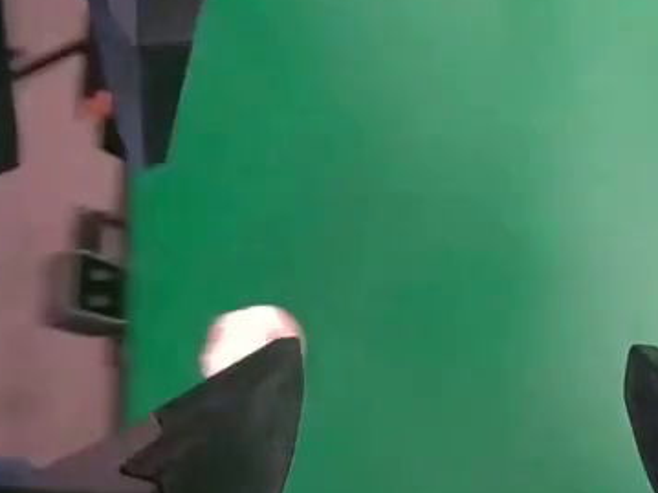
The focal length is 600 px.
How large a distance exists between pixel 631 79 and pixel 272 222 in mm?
226

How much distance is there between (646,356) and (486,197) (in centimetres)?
23.3

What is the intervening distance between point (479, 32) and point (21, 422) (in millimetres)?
1708

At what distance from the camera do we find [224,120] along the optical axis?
439 mm

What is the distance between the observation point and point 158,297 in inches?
16.02

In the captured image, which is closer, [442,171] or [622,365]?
[622,365]

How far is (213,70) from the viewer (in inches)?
18.35

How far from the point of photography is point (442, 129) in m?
0.349

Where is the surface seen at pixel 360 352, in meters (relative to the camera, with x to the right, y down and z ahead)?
(0.018, 0.058, 0.323)

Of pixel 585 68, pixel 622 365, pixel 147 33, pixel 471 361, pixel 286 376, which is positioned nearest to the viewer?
pixel 286 376

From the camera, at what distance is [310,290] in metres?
0.352

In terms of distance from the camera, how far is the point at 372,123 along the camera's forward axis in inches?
14.77

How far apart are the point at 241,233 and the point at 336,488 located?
17.0 centimetres

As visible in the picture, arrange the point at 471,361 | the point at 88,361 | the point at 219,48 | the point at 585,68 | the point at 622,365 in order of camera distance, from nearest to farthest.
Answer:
1. the point at 622,365
2. the point at 471,361
3. the point at 585,68
4. the point at 219,48
5. the point at 88,361

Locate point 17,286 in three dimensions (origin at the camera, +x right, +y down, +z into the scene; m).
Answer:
(-0.914, 0.122, 1.902)

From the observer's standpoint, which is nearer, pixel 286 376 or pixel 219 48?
pixel 286 376

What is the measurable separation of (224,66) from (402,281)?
0.236 meters

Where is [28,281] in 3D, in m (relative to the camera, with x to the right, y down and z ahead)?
(-0.874, 0.105, 1.880)

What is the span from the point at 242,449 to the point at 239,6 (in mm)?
459

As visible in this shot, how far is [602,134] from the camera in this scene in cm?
30.0

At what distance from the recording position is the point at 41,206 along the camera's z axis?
1.988m

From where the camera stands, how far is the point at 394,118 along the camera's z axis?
1.209 feet

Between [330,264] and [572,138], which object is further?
[330,264]
